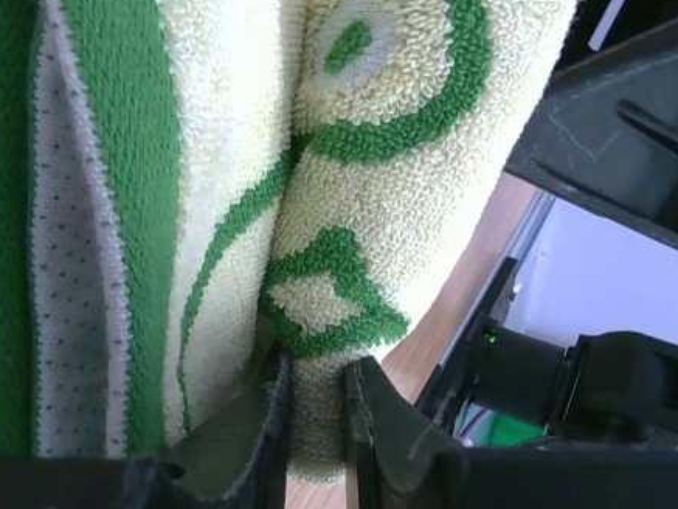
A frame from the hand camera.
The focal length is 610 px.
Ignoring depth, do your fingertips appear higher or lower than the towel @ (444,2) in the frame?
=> Lower.
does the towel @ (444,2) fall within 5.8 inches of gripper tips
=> Yes.
